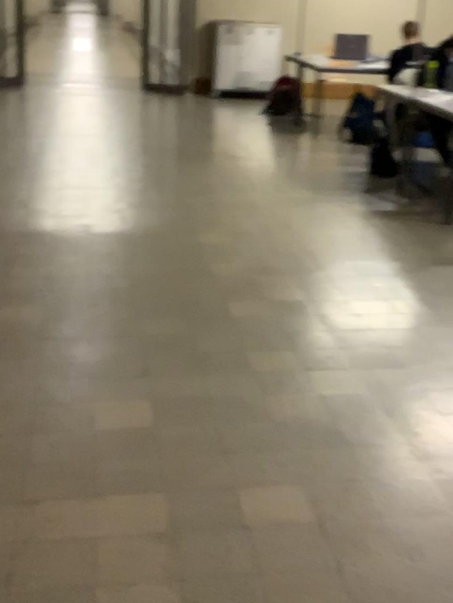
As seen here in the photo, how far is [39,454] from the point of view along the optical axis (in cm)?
279

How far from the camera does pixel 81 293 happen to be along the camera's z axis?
4110 mm

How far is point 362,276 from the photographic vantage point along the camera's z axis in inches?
180

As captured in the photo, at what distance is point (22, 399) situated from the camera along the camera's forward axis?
10.2 ft

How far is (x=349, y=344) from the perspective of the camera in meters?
3.73

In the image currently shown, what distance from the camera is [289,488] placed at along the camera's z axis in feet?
8.74

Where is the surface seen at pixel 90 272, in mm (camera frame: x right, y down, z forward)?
(-649, -141, 4389)

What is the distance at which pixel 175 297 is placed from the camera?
4.12m

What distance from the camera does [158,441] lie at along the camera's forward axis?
289 centimetres

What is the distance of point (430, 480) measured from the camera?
8.99ft

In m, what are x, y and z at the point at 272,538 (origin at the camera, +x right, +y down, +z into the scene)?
(0.12, 0.62, 2.42)

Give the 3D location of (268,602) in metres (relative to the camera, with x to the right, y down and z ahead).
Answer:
(0.10, 0.70, 2.19)
